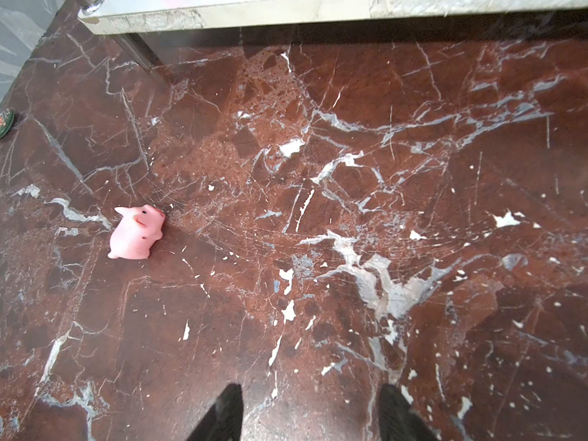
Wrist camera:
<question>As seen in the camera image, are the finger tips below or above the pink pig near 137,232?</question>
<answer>The finger tips appear below the pink pig near 137,232 in the camera image.</answer>
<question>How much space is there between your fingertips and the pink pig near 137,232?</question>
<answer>Straight-line range from the fingertips to the pink pig near 137,232: 19.3 cm.</answer>
